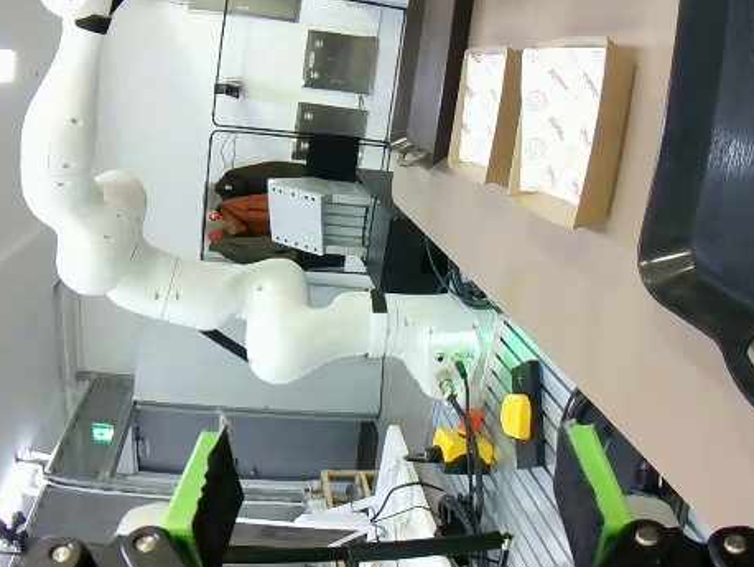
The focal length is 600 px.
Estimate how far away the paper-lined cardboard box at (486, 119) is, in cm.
66.2
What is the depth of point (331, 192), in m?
2.108
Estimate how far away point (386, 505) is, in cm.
118.9
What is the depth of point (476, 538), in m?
0.687
